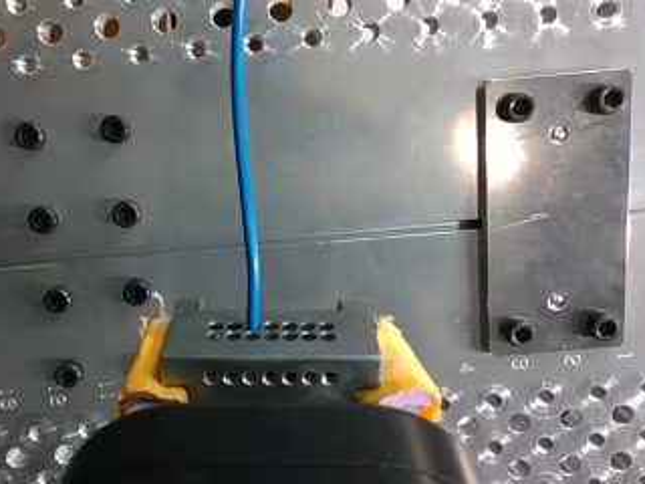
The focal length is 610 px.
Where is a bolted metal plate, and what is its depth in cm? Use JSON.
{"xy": [555, 142], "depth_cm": 21.2}
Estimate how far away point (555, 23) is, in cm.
20.8
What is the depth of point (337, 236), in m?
0.23
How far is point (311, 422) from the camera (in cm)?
7.5
